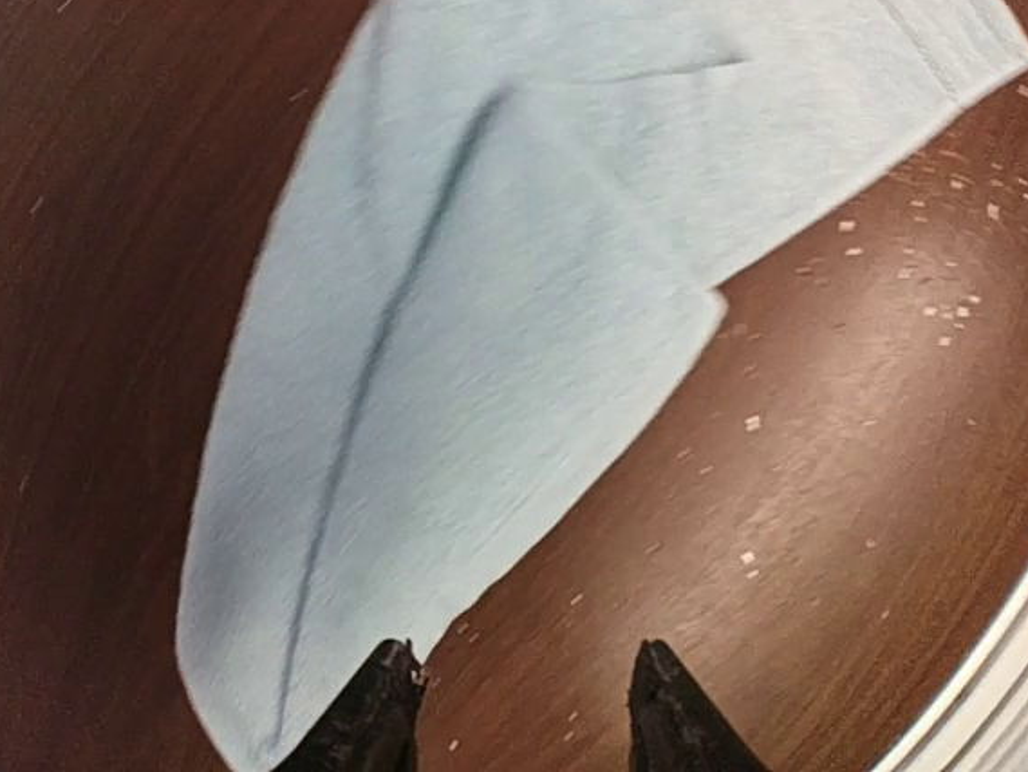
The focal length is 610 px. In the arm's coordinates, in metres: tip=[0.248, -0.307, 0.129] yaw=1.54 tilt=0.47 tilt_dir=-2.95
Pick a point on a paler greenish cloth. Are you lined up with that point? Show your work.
Paler greenish cloth: at (593, 103)
Spot straight below the gripper: (557, 518)
Gap right in the image ≈ 0.013 m
Gap up in the image ≈ 0.149 m
Image right, in the arm's axes = (cos(yaw), sin(yaw)) = (cos(1.54), sin(1.54)) = (0.031, 1.000)
Image up, in the arm's axes = (-sin(yaw), cos(yaw)) = (-1.000, 0.031)
Move = gap right × image right + gap up × image up = 0.013 × (0.031, 1.000) + 0.149 × (-1.000, 0.031) = (-0.149, 0.018) m
Goal = tip + move = (0.248, -0.307) + (-0.149, 0.018) = (0.099, -0.289) m
Length of the move = √((-0.149)² + 0.018²) = 0.150 m
Lined up (within 0.02 m)? 0.150 ≥ 0.02, so no
